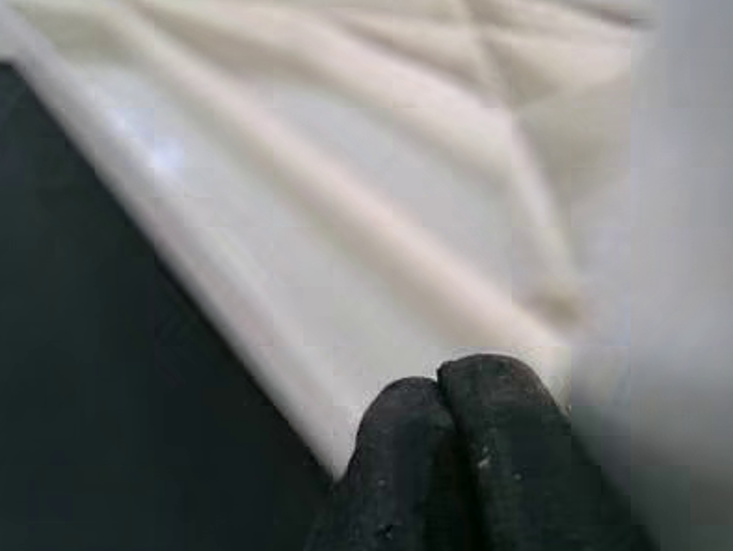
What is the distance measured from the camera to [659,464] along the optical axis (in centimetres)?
7.8

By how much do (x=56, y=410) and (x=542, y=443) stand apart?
0.673 ft

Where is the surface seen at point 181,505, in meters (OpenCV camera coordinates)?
(-0.051, 0.064, 0.208)

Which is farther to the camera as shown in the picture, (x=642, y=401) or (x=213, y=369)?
(x=213, y=369)

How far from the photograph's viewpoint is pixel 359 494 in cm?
6.8

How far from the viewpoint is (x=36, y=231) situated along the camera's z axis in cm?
32.0

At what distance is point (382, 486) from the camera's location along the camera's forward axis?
0.067m

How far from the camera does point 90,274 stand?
0.959ft

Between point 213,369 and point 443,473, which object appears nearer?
point 443,473

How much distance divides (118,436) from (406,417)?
175mm

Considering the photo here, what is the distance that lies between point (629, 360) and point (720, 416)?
0.011 meters

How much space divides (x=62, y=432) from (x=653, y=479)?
0.197 metres

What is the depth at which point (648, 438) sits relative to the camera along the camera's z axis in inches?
3.07

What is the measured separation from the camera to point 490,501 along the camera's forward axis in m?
0.066

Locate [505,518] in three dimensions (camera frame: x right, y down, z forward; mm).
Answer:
(12, 21, 63)

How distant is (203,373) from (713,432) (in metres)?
0.190

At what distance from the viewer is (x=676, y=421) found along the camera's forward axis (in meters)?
0.076

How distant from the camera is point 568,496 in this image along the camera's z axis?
0.063 metres

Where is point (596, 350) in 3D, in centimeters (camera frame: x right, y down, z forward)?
(2.6, 0.8, 8.3)
